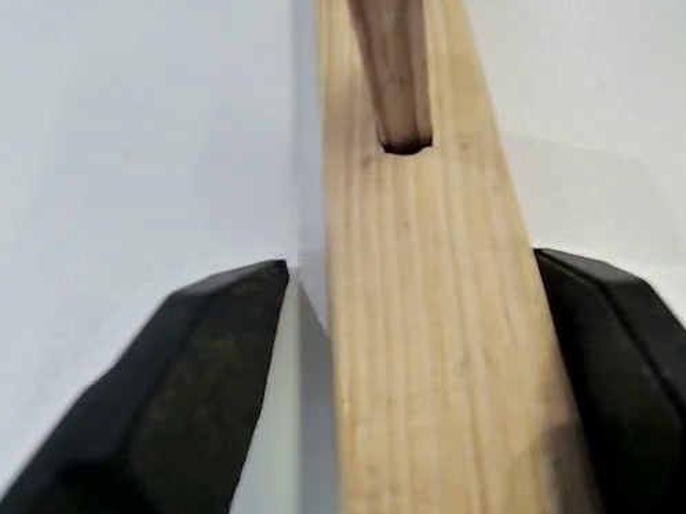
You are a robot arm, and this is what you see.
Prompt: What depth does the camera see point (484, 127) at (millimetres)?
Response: Roughly 86 mm

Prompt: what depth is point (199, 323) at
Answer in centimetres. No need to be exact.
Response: Roughly 7 cm

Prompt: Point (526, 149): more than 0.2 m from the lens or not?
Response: No

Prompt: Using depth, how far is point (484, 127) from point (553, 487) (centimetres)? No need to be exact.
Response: Roughly 7 cm

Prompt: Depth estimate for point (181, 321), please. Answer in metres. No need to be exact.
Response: Roughly 0.07 m

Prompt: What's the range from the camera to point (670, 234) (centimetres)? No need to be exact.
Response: Roughly 10 cm

